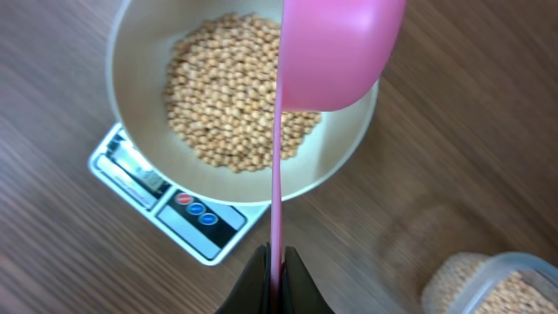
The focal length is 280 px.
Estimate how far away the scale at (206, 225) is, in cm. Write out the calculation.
Actual span: about 15.3 cm
Edge pixels: (107, 134), (241, 238)
Span in the image = sqrt((241 - 107)^2 + (238 - 134)^2) = 170 px
Distance = focal length * actual span / span in the image = 280 * 15.3 / 170 = 25.2 cm
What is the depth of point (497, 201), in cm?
29.5
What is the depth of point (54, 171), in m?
0.27
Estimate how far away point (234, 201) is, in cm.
17.6
